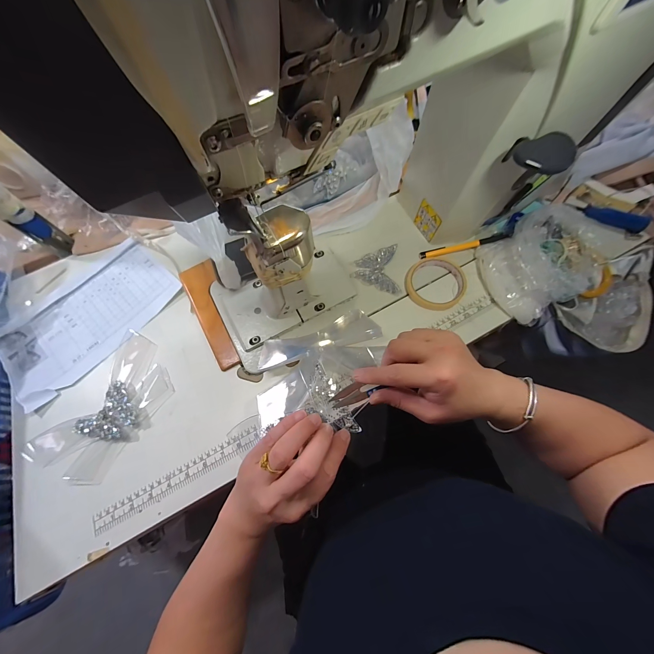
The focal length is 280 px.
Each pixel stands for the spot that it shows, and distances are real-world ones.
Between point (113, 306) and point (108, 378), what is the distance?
0.13m

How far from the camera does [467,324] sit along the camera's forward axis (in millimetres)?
433

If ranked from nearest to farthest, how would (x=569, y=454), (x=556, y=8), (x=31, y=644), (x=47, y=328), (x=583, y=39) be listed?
(x=556, y=8), (x=583, y=39), (x=569, y=454), (x=47, y=328), (x=31, y=644)

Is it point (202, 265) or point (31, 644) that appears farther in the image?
point (31, 644)

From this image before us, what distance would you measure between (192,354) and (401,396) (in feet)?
1.10

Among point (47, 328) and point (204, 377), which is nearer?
point (204, 377)

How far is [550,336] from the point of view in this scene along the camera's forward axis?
48.6 cm

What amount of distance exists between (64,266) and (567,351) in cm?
94.6

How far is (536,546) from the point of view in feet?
0.71

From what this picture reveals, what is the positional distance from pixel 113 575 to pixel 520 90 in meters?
1.58

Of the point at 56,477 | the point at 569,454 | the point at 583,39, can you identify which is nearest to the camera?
the point at 583,39

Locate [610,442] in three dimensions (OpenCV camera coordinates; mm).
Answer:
(284, 116, 279)

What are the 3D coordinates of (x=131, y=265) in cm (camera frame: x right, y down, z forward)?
(-37.2, -11.7, 53.1)

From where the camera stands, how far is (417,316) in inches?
20.67

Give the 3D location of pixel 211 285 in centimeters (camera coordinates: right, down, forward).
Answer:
(-19.3, -7.0, 46.9)

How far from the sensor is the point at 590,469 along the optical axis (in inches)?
11.08

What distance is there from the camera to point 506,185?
1.232ft

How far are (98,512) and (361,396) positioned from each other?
1.254 ft

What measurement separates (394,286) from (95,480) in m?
0.51

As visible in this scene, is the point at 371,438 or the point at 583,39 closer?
the point at 583,39

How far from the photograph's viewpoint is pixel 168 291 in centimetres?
49.8

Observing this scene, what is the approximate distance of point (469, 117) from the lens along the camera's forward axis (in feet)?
1.02

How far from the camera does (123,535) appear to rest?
353 millimetres
